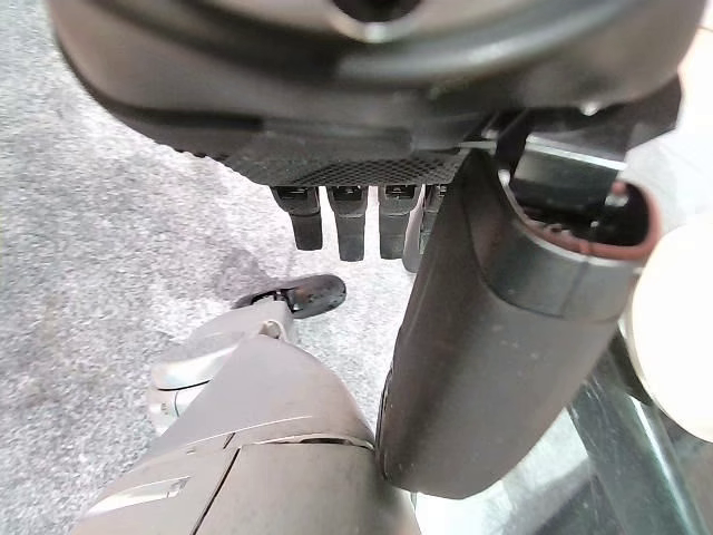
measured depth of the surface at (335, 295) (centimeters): 56
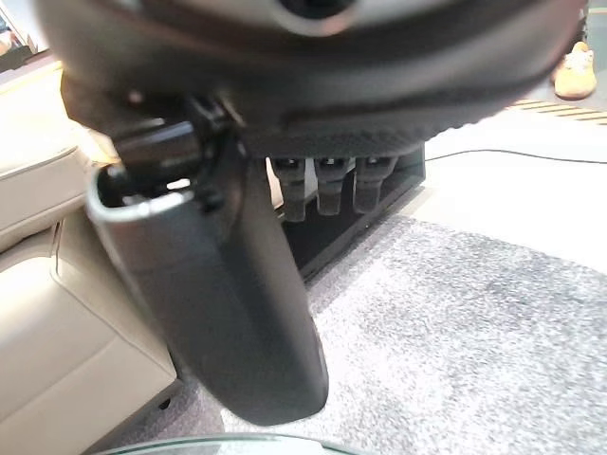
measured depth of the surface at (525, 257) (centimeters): 53
